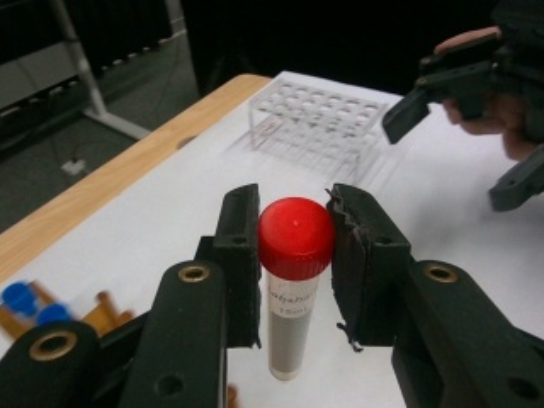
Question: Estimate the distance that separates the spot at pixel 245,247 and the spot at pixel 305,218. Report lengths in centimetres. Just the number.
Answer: 2.3

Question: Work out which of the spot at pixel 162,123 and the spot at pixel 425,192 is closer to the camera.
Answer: spot at pixel 425,192

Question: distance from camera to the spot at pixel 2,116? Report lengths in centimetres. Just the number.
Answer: 183.7

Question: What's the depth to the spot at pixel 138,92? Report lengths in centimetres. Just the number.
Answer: 201.3

